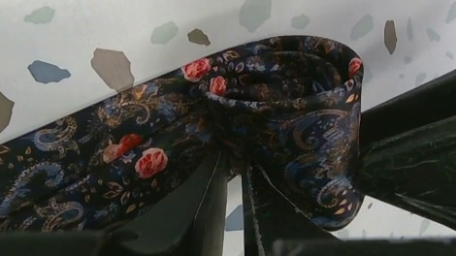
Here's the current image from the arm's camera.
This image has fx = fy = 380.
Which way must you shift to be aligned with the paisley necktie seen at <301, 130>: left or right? Right
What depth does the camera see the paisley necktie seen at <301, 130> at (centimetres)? About 11.2 cm
